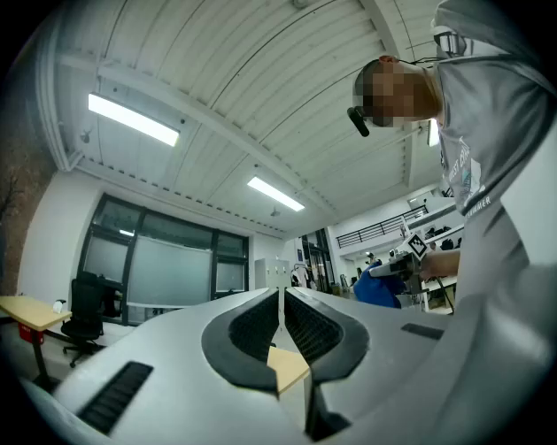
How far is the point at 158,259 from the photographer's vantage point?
2077 millimetres

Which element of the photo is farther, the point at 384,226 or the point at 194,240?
the point at 384,226

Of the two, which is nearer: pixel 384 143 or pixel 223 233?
pixel 384 143

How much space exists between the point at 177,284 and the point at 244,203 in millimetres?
2232

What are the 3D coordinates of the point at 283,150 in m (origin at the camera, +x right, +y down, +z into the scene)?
(0.074, -1.034, 1.790)

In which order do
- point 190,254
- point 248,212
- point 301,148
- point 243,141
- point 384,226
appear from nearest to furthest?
1. point 243,141
2. point 301,148
3. point 190,254
4. point 248,212
5. point 384,226

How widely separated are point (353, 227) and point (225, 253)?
25.731 ft

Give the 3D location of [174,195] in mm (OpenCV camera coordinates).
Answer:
(-2139, -565, 2323)

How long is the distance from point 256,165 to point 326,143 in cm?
110.0

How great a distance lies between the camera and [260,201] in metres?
2.905

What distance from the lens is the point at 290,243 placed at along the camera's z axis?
188.93 inches

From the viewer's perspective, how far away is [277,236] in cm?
434.9

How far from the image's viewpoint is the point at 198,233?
299.1cm

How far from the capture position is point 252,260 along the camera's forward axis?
3440 mm

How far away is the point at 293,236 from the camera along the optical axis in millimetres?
4365

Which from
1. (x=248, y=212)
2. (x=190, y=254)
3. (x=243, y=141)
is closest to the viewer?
(x=243, y=141)

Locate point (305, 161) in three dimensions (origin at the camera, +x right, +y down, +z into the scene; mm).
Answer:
(432, -970, 1986)

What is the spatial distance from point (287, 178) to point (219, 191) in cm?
138.0

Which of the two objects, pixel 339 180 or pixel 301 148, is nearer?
pixel 301 148

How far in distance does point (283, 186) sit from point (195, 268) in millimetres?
2576

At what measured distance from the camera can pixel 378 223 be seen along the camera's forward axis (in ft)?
23.112

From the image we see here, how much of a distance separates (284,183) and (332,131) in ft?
3.951

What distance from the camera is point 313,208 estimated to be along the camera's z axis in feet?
10.857
